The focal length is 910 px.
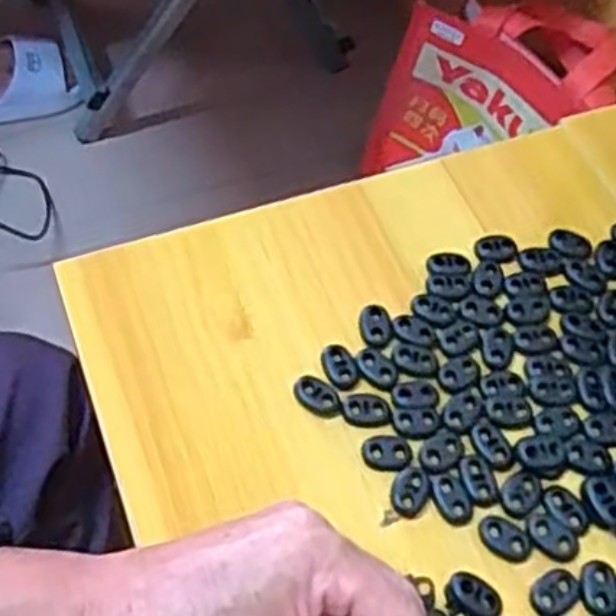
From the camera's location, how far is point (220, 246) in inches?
17.61

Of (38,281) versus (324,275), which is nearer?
(324,275)

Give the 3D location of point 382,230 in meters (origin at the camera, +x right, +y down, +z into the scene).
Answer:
(0.036, -0.040, 0.462)

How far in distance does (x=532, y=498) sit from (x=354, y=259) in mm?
131

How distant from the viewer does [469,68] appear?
2.776 feet

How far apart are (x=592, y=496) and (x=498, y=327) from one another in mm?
83

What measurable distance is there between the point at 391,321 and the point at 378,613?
151 mm

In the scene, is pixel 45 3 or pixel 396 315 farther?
pixel 45 3

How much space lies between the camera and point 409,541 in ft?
1.327

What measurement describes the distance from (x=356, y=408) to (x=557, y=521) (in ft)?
0.309

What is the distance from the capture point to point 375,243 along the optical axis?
458 millimetres

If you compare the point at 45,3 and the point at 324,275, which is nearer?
the point at 324,275

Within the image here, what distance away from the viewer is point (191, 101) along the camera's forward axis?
1126mm

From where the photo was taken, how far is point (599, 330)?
17.93 inches

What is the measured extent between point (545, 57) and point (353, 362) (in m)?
0.484

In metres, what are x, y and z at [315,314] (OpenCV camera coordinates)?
(0.002, 0.002, 0.439)

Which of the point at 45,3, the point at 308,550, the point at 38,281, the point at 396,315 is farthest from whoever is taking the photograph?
the point at 45,3

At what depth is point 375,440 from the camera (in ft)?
1.374

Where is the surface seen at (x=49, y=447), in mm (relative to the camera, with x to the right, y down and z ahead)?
(-158, 84, 556)

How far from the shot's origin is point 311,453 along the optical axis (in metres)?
0.414

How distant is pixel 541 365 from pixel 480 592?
0.359ft

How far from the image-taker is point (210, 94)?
112.0cm

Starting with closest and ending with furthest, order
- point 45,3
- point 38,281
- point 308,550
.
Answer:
point 308,550, point 38,281, point 45,3
